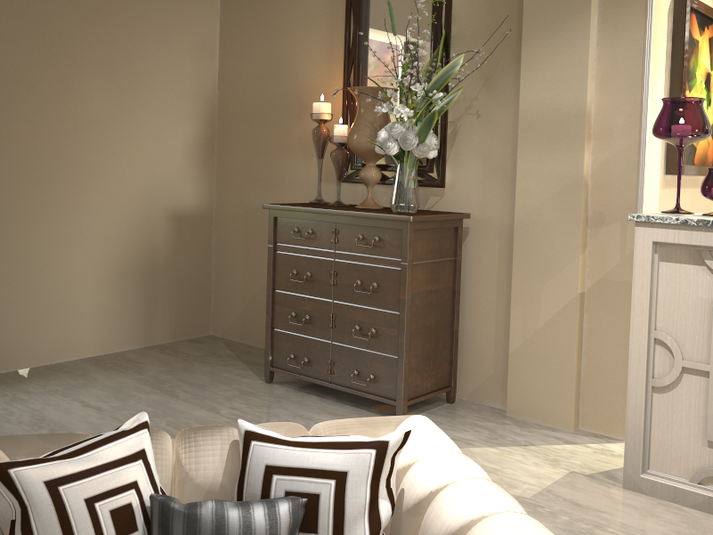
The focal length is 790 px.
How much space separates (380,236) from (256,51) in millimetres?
1572

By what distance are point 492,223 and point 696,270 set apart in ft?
3.38

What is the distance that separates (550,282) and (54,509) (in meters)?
2.38

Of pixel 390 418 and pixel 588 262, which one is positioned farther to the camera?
pixel 588 262

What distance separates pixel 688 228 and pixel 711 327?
0.30 m

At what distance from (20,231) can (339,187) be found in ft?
4.83

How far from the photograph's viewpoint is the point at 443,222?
321cm

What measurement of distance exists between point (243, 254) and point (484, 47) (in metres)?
1.79

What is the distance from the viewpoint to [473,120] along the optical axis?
3.33m

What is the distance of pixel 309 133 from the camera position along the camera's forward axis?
3939 mm

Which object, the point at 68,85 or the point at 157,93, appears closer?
the point at 68,85

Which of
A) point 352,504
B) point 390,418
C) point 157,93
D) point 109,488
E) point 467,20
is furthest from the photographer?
point 157,93

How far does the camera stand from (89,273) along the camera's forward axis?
3.89 meters

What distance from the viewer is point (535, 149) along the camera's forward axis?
3.09m

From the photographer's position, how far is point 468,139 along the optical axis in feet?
11.0

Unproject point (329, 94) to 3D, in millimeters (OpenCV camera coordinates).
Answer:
(-132, -851, 3830)

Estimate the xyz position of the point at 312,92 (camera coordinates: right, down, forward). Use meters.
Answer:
(-0.22, -0.88, 3.90)

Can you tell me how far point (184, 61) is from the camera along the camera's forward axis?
4166 millimetres

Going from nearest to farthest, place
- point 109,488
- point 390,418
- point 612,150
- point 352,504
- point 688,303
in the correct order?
point 109,488, point 352,504, point 390,418, point 688,303, point 612,150

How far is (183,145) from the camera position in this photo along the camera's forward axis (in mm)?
4234

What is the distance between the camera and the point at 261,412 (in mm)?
3198

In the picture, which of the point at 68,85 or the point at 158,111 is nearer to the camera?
the point at 68,85

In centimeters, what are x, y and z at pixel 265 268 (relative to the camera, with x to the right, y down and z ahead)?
(-48, 0, 421)
